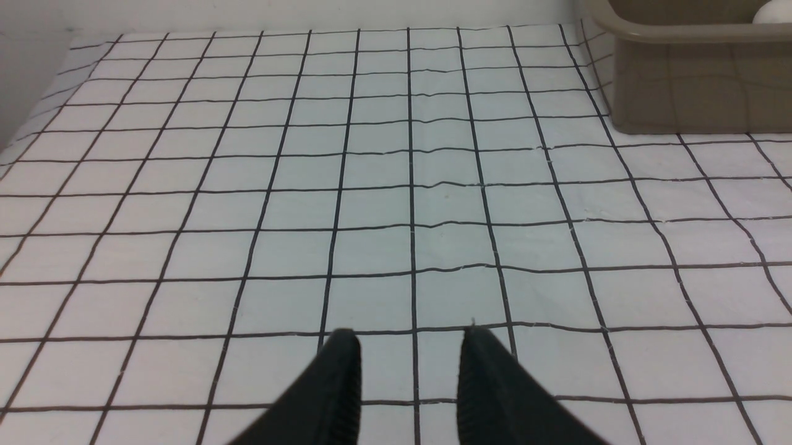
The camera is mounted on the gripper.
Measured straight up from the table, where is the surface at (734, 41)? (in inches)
It's 3.4 inches up.

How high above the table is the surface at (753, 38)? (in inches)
Its height is 3.5 inches.

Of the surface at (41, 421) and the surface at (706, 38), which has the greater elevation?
It's the surface at (706, 38).

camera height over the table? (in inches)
It's 9.3 inches up.

